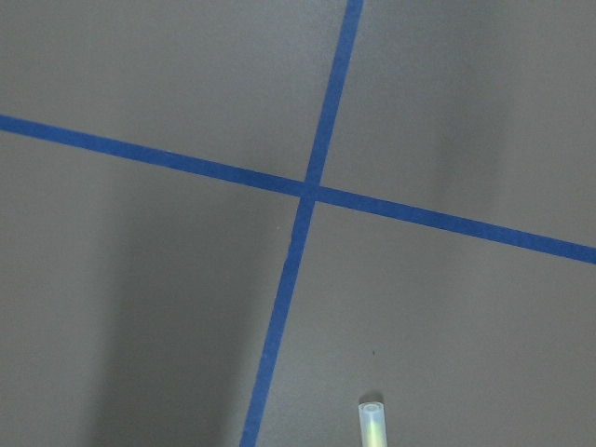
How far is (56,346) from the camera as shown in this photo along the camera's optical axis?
0.281 meters

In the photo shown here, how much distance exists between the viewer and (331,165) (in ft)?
0.899

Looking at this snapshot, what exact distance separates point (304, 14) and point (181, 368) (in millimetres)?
241

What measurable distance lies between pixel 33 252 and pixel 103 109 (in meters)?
0.104

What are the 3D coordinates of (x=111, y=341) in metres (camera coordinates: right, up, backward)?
(-0.122, -0.078, -0.280)

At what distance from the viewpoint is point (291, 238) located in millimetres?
276

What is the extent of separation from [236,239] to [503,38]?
8.34 inches

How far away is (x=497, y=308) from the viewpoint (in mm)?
274

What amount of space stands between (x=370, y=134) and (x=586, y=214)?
146mm

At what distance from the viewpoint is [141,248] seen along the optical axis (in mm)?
278

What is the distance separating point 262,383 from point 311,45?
219 millimetres

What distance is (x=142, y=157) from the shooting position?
0.277 meters

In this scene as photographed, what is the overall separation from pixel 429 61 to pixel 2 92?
27.6cm

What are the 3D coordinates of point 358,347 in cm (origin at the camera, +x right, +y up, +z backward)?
(3.9, -8.1, -27.7)

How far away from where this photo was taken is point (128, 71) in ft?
0.904

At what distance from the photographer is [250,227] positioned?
27.6cm

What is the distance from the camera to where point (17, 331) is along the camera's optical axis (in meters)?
0.281

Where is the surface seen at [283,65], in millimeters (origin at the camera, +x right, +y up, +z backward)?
(-9, 99, -273)
